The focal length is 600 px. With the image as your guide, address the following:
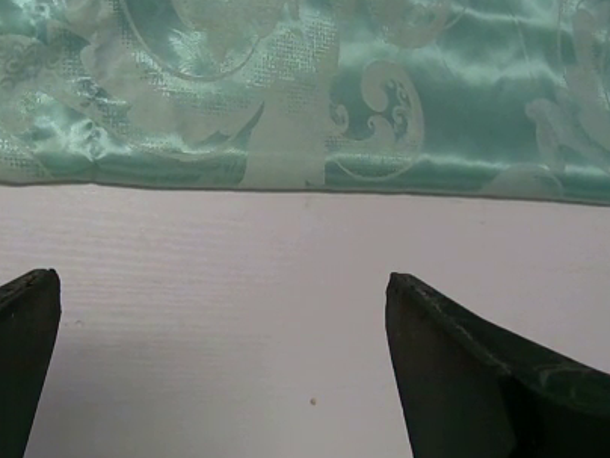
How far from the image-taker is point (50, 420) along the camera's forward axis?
0.963 ft

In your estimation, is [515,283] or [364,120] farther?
[515,283]

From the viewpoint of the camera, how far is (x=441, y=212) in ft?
1.263

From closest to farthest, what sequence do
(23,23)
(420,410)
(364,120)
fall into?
(420,410), (23,23), (364,120)

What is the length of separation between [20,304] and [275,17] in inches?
9.81

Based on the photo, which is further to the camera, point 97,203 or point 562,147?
point 562,147

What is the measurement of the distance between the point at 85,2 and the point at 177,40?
0.163 feet

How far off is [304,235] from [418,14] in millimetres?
153

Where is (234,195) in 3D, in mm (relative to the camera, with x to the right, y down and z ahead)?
(-39, -18, 328)

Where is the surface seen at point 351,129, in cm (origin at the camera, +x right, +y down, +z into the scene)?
(2.6, -5.7, 34.6)

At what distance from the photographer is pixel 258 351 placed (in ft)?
1.111

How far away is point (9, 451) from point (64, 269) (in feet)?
0.627

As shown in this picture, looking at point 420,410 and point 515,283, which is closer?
point 420,410

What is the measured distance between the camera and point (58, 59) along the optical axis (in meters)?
0.280

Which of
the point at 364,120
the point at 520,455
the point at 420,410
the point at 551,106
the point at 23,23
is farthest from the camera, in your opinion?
the point at 551,106

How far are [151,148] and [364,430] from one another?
0.212m

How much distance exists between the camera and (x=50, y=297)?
141mm

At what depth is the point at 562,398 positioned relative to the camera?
0.075 meters

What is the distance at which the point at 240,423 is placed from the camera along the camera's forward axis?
1.104 ft

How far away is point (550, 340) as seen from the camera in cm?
42.5

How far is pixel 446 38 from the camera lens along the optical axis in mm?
377

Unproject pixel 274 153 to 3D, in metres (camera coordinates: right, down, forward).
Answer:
(-0.017, -0.041, 0.326)

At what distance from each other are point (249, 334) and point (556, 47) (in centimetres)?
27.9
